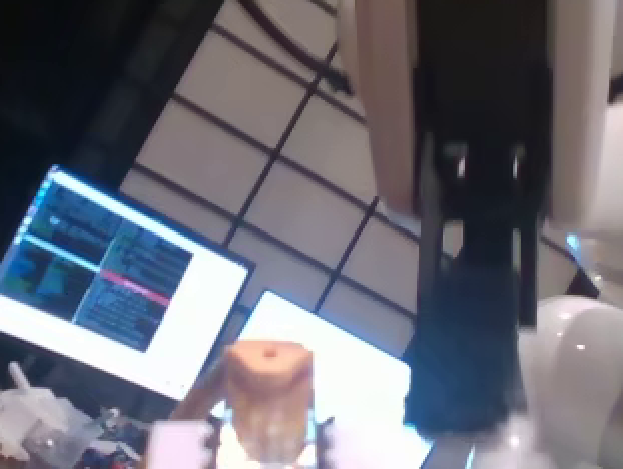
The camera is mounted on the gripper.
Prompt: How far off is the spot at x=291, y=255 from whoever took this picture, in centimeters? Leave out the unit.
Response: 346.8

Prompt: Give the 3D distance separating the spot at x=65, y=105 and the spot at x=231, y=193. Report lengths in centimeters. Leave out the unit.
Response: 53.4

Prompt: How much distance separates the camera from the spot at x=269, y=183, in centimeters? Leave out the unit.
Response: 341.2

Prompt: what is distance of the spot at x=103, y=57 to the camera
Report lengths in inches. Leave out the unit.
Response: 123.8

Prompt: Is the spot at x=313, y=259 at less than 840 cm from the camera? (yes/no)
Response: yes

